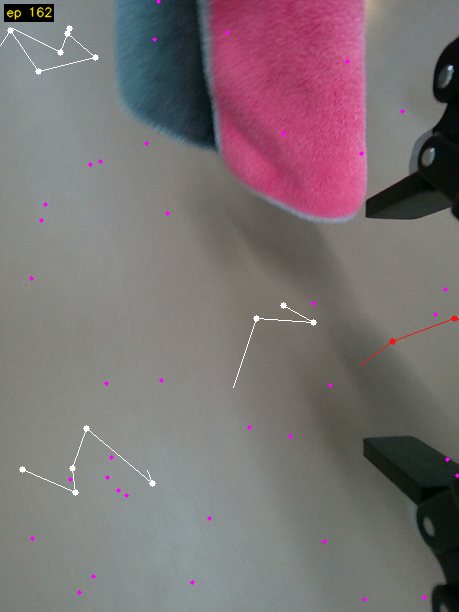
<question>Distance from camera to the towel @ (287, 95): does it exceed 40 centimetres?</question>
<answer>no</answer>
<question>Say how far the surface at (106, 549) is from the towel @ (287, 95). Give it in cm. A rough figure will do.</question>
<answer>35</answer>
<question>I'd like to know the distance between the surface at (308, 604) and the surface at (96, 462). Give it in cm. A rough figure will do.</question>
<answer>20</answer>
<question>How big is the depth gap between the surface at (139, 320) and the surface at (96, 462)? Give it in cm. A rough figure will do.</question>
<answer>6</answer>
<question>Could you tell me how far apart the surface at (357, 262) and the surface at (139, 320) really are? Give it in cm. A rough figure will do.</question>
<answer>24</answer>
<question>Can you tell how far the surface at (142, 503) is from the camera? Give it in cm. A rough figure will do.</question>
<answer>30</answer>
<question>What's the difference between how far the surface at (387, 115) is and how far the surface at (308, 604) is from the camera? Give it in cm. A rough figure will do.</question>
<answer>26</answer>
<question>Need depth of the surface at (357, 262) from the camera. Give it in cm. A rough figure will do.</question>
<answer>41</answer>
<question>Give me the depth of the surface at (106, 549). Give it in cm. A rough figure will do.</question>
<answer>28</answer>
